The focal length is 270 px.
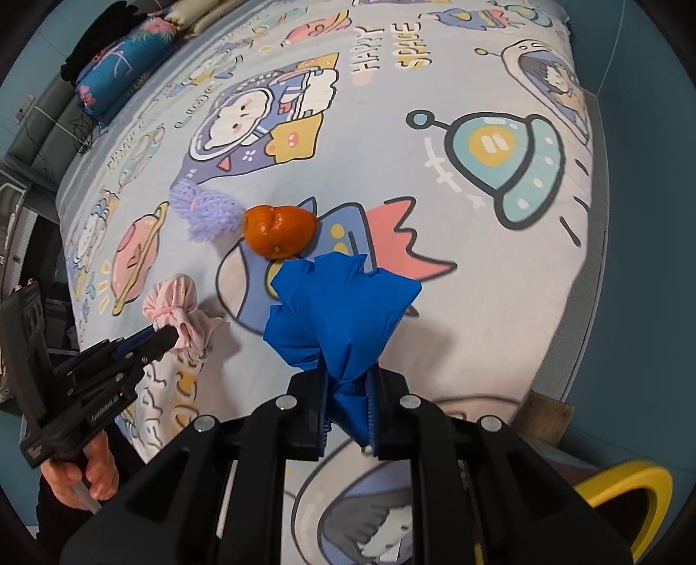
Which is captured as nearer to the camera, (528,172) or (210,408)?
(528,172)

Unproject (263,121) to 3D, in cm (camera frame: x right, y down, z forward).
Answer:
(-11.4, -22.0, 30.3)

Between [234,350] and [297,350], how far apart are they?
135mm

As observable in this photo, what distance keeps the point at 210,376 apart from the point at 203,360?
18 mm

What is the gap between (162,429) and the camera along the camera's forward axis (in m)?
0.217

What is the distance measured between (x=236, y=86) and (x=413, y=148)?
0.392 m

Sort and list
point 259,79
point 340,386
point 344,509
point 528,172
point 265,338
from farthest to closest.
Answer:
point 259,79, point 528,172, point 344,509, point 265,338, point 340,386

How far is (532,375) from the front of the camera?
0.161 metres

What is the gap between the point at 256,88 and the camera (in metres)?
0.341

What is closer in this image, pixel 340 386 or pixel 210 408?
pixel 340 386

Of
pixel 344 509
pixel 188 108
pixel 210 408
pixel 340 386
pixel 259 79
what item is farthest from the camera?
pixel 188 108

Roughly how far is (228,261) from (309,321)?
0.591 feet

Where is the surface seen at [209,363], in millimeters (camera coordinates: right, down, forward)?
(-134, 79, 226)

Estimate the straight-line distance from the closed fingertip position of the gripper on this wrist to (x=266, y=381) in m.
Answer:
0.113

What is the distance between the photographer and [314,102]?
285 mm

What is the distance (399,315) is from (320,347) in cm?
3.6

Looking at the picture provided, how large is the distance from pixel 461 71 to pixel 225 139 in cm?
34.1

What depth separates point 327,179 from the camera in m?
0.245

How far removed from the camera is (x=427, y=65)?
0.830 feet

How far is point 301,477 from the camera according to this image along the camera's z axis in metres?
0.174

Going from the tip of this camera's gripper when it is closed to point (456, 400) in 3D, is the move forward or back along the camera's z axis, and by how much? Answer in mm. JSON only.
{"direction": "forward", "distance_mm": 36}

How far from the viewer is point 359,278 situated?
0.110 m

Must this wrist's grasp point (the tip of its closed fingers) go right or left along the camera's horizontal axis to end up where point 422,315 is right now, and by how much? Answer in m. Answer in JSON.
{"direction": "right", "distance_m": 0.053}

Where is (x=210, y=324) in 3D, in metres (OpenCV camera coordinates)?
(-0.116, 0.035, 0.202)

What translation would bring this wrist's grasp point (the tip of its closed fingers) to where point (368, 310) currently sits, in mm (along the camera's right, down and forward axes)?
(7, -26, -28)

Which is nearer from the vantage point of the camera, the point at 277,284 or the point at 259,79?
the point at 277,284

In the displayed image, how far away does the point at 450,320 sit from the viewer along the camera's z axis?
182mm
